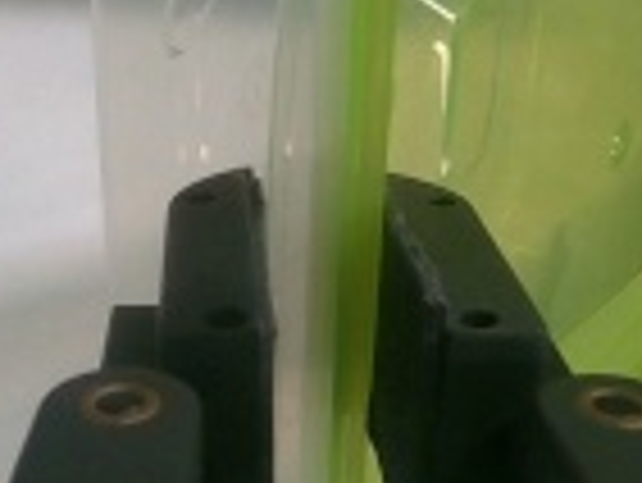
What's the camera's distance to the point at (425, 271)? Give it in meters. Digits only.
0.093
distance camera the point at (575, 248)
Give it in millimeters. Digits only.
212
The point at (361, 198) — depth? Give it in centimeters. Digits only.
10.0
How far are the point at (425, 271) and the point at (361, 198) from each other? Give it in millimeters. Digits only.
12
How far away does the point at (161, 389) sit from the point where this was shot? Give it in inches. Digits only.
3.0
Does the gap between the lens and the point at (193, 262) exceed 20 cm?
No.
